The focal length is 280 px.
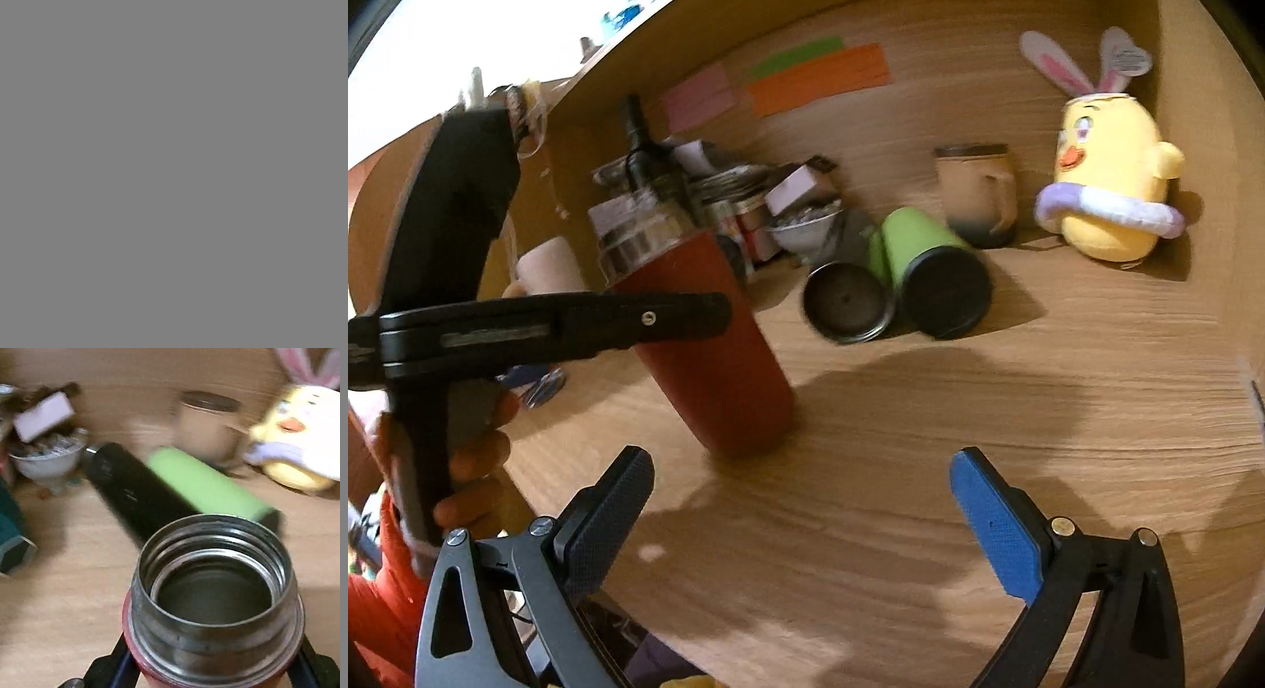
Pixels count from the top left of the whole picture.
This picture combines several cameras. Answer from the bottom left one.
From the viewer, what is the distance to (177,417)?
1.299ft

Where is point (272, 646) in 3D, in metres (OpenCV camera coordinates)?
(0.028, 0.036, 0.069)

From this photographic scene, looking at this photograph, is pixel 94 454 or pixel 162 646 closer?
pixel 162 646

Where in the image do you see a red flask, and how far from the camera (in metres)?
[214,676], 0.068 metres

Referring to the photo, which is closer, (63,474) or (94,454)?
(94,454)

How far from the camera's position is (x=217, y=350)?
38.5 cm

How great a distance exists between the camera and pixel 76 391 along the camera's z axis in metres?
0.365

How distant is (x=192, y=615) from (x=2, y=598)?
18.8 cm

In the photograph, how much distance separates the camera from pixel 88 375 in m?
0.365

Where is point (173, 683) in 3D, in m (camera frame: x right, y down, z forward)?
(0.000, 0.046, 0.071)

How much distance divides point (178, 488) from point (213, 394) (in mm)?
203

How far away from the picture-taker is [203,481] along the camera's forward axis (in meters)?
0.276

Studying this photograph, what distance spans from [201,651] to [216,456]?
34.7 centimetres

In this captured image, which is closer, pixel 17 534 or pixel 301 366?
pixel 17 534

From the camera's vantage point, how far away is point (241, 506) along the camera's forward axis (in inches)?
9.42

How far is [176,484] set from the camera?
28.9 centimetres

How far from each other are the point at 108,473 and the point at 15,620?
16.7cm

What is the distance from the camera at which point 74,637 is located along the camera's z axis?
7.28 inches
